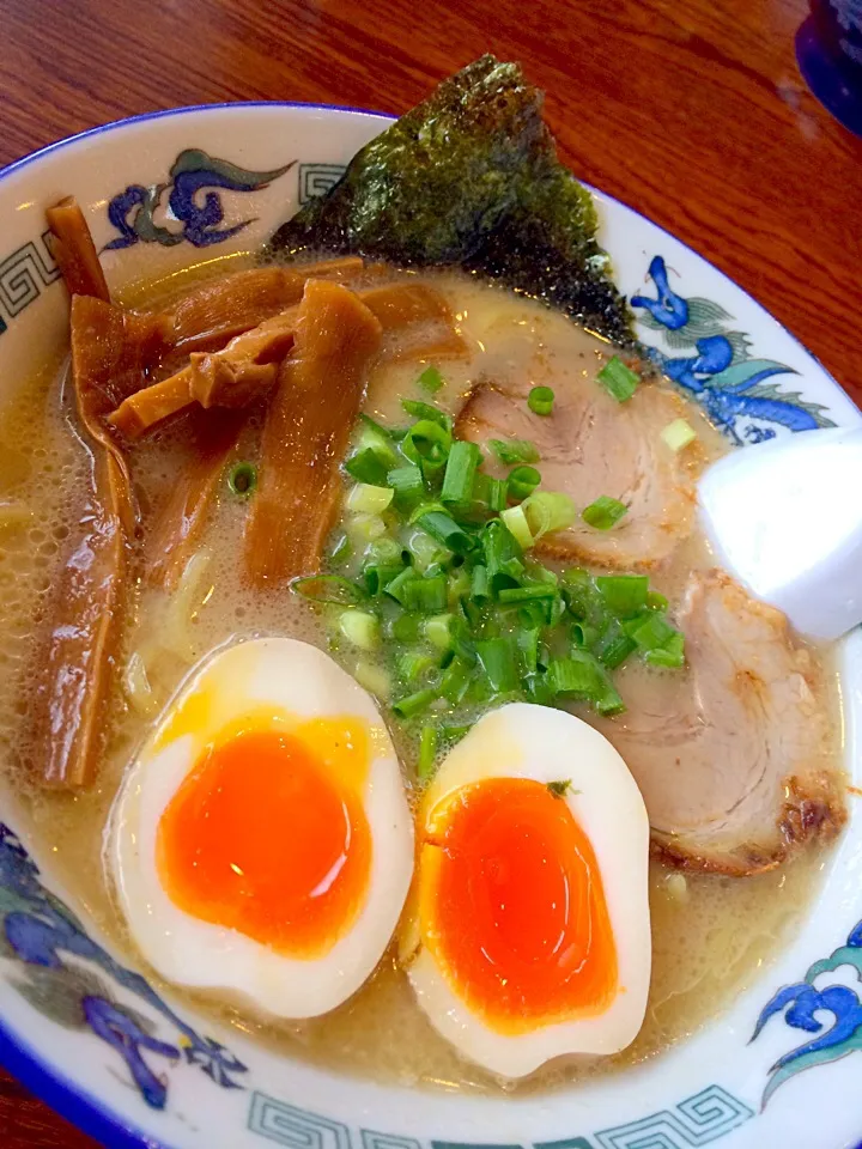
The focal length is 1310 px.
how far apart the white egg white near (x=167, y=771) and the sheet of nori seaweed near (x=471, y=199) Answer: Approximately 0.123 m.
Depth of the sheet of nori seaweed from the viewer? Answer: It's about 0.244 m away.
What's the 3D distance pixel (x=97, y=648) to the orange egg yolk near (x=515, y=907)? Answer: Somewhere around 0.074 m.
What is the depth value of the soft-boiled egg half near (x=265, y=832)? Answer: Somewhere near 0.184 m.
